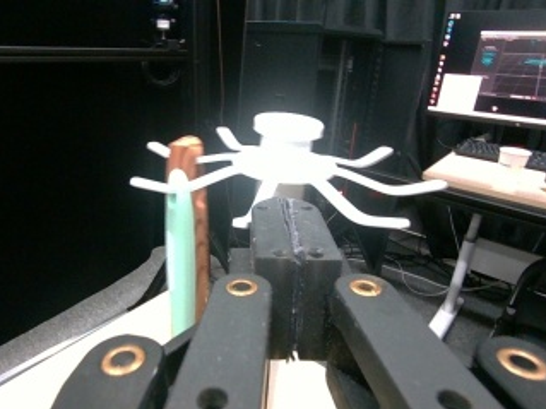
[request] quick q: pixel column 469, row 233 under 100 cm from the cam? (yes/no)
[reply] no
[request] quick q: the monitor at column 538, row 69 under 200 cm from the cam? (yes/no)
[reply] yes
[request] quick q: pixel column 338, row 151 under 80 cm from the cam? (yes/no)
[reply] no
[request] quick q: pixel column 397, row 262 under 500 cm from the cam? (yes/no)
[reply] yes
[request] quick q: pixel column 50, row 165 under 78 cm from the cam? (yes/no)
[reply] no
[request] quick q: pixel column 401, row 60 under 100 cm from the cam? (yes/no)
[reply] no
